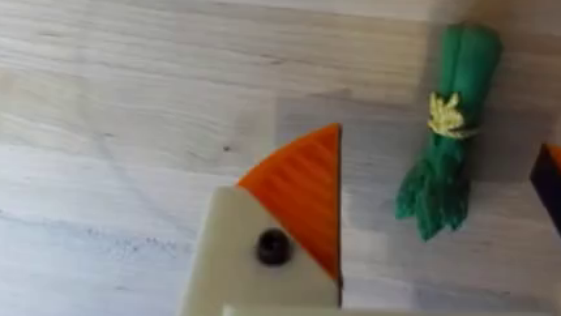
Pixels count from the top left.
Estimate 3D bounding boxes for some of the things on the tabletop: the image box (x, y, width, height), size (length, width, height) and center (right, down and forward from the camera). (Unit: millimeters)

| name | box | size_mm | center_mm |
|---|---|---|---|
| green toy vegetable bundle | [395, 24, 107, 216] | [94, 32, 26] | [78, -12, 210] |

